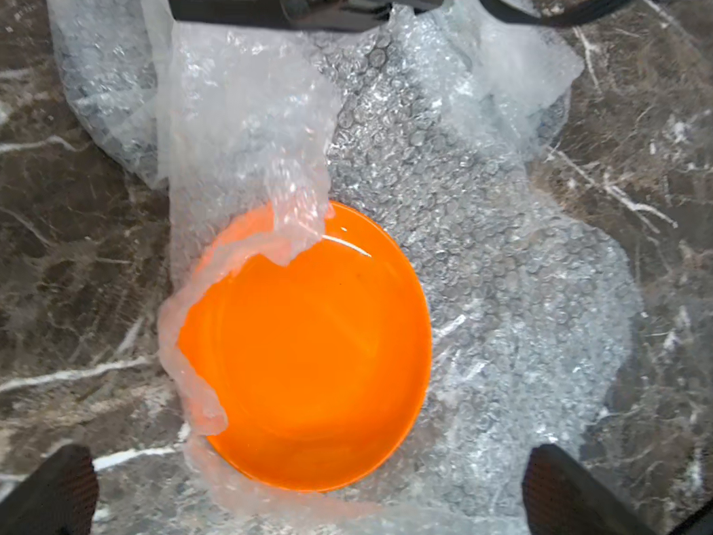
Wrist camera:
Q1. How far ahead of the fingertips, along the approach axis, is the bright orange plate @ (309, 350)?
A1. Roughly 6 inches.

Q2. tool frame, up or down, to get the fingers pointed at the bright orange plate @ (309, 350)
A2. Down.

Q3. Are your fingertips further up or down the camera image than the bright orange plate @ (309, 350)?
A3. Down.

